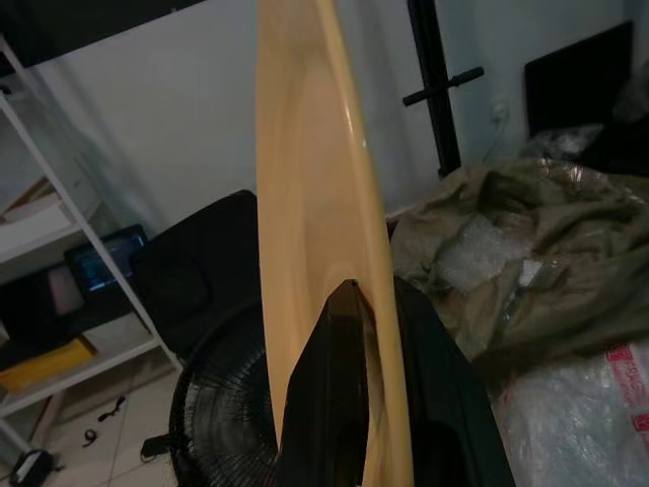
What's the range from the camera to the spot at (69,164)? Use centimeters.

118.2 centimeters.

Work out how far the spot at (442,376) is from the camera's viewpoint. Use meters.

0.070 meters.

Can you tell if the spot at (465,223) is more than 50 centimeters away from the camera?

Yes.

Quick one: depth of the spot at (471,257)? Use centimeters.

79.7 centimeters.

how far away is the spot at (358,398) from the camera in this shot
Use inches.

2.7 inches.

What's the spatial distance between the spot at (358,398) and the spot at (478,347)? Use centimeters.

63.9 centimeters.

